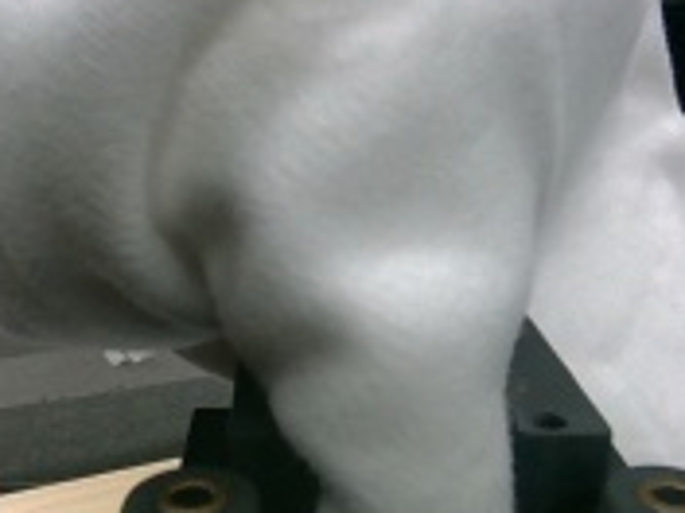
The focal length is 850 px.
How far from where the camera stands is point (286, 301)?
6.9 cm

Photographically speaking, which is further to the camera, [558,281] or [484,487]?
[558,281]

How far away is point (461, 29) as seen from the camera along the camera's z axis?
69mm

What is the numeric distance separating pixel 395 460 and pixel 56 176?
0.040 m

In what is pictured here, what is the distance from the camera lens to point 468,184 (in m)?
0.070

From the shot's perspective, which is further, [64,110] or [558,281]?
[558,281]

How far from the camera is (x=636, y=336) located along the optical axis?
0.127m

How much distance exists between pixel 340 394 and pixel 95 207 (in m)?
0.029

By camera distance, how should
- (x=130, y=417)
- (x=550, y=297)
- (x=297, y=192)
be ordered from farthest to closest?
(x=130, y=417)
(x=550, y=297)
(x=297, y=192)

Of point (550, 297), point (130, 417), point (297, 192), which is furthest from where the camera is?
point (130, 417)

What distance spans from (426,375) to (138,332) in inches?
1.45

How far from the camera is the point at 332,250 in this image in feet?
0.223

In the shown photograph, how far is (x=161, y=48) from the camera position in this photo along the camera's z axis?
2.82 inches

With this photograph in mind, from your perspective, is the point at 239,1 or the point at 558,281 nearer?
the point at 239,1

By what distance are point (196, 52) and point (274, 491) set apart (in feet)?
0.130

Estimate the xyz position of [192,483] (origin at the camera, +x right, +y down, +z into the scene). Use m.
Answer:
(-0.013, 0.020, 0.073)

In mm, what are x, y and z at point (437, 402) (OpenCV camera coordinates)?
(8, 12, 67)

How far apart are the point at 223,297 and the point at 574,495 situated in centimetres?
3.7

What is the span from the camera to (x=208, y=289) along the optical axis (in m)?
0.080

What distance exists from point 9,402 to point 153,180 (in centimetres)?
175.7

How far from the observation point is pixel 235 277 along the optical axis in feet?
0.235

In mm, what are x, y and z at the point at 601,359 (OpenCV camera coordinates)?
(38, 15, 124)

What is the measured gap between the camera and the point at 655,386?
0.125 meters
